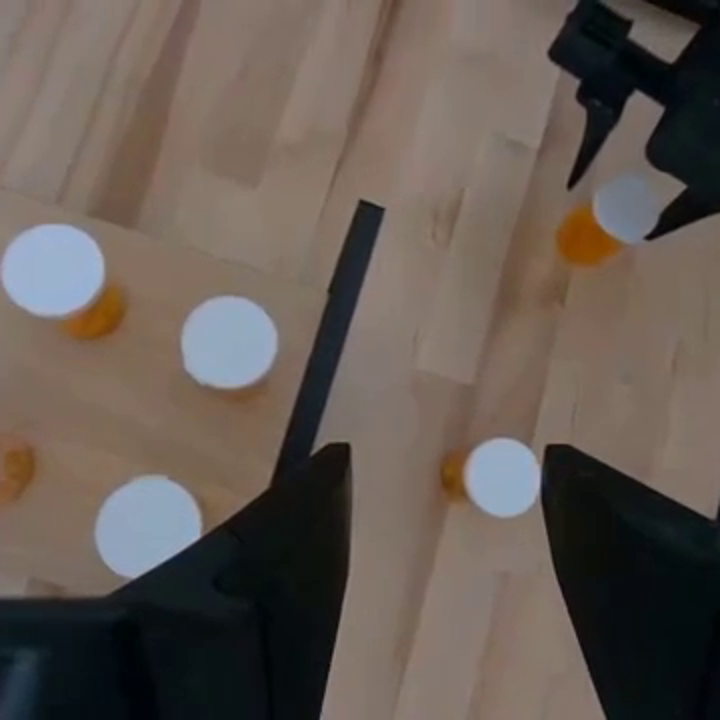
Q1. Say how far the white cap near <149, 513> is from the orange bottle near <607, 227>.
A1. I'd say 13in.

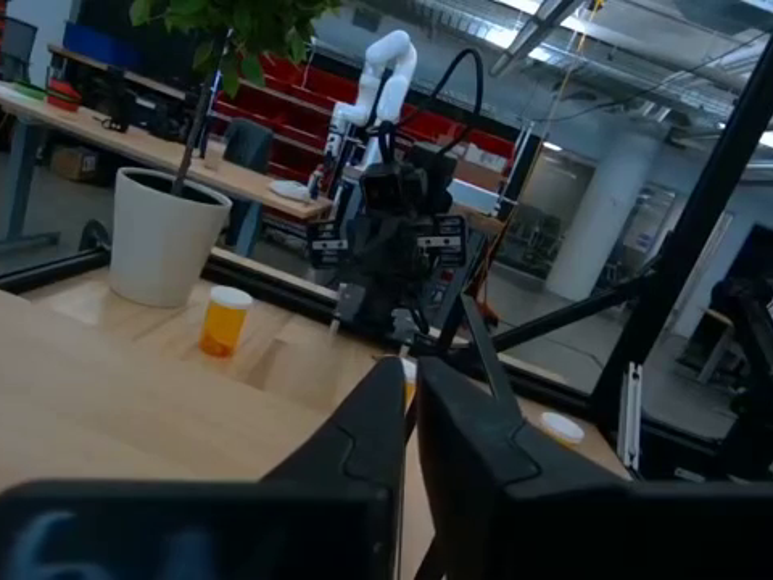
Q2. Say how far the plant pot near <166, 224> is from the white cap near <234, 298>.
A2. I'd say 5in.

